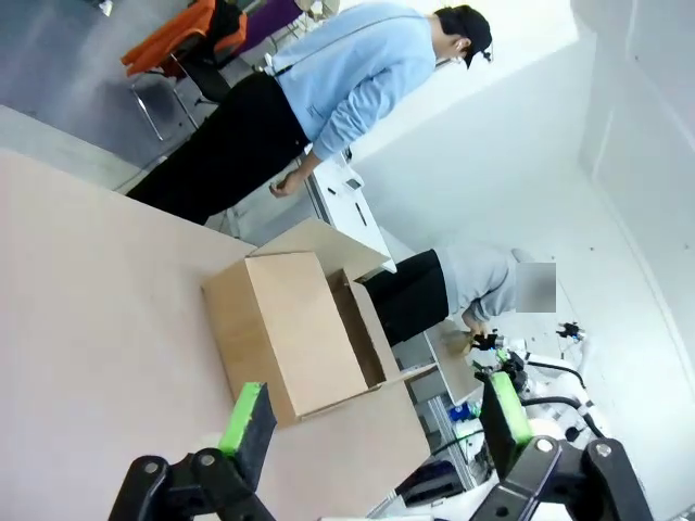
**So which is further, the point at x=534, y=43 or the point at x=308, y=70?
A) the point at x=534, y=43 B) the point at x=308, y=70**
A

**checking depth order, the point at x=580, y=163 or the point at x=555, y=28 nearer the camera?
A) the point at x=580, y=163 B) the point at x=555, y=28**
B

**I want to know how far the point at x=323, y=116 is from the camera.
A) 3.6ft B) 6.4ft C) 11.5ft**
A

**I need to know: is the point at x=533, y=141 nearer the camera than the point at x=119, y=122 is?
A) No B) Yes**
A

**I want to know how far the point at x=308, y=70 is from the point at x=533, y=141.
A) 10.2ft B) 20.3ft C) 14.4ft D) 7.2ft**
D

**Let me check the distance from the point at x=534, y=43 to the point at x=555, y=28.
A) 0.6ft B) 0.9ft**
A

